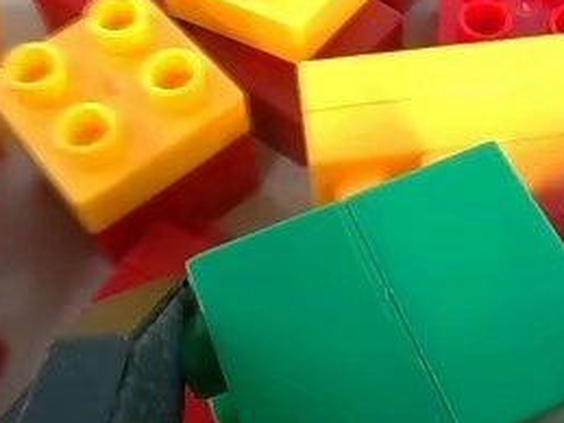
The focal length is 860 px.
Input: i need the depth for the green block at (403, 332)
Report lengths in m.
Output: Close to 0.088 m.
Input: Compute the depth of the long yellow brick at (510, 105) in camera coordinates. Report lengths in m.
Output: The camera is 0.130 m from the long yellow brick at (510, 105).
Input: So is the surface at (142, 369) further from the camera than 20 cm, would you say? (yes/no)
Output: no
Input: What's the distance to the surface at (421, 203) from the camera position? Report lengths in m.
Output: The camera is 0.098 m from the surface at (421, 203).
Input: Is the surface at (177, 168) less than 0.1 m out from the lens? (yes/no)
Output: no
